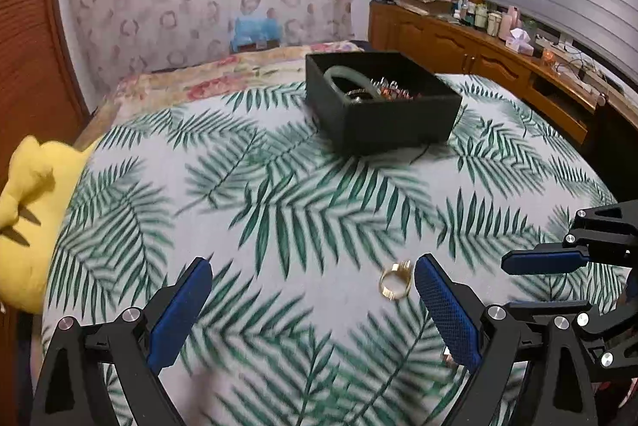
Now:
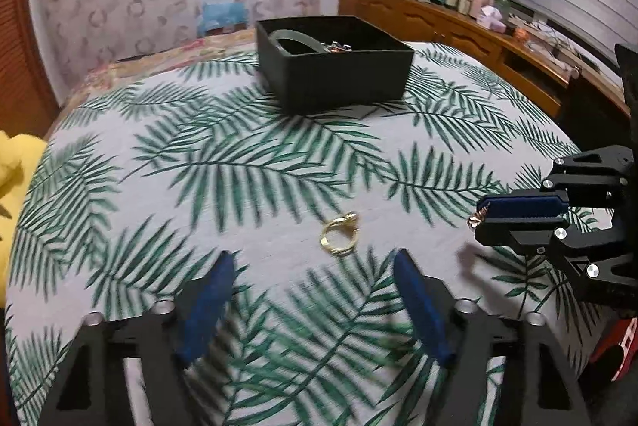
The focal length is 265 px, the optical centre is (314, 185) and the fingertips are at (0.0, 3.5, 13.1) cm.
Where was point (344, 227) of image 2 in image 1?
[399, 274]
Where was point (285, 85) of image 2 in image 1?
[342, 131]
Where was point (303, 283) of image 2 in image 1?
[363, 325]
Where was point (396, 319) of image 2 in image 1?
[440, 356]
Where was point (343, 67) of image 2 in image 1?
[397, 114]
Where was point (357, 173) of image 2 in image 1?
[410, 221]
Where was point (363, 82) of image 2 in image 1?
[414, 128]
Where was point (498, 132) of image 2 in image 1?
[532, 173]
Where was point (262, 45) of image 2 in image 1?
[312, 79]
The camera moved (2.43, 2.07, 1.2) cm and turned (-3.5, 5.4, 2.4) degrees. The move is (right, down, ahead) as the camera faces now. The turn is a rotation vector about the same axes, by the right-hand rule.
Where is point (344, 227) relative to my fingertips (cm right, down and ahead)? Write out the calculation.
Same point in image 1: (399, 274)
Lens distortion: too large to triangulate
Estimated depth: about 15.5 cm
Right of the camera = (x - centre x) * depth / focal length = (344 - 314) * 15.5 / 265 = 1.8 cm
Down from the camera = (y - centre y) * depth / focal length = (227 - 185) * 15.5 / 265 = 2.5 cm
From the fingertips = (right, down, depth) - fingertips = (1.8, 2.5, 15.5) - (0.0, 3.5, 13.1) = (1.8, -1.0, 2.4) cm
Would the fingertips close on that exact spot? no
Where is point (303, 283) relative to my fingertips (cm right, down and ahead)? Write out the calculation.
Same point in image 1: (363, 325)
Lens distortion: too large to triangulate
Estimated depth: about 13.2 cm
Right of the camera: about -0.6 cm
Down from the camera: about 5.1 cm
From the fingertips = (right, down, depth) - fingertips = (-0.6, 5.1, 13.2) - (0.0, 3.5, 13.1) = (-0.6, 1.6, 0.1) cm
Would the fingertips close on that exact spot? maybe
